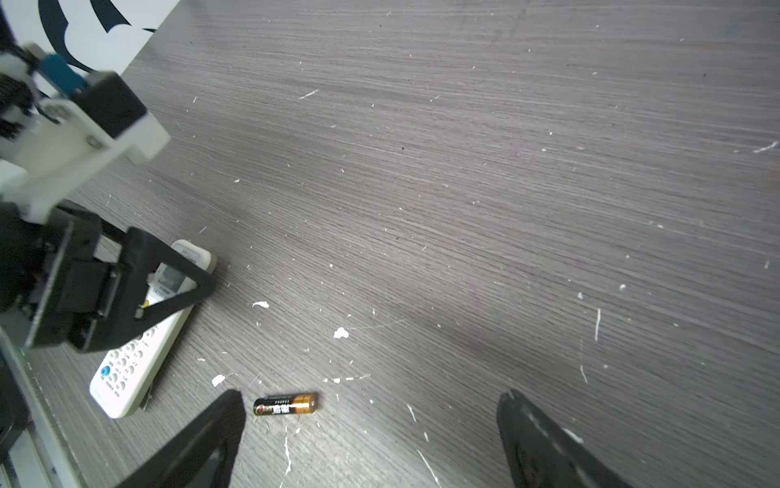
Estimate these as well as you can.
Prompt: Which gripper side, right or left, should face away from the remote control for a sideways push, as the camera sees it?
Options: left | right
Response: right

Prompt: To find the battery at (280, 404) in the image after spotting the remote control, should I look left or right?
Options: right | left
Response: right

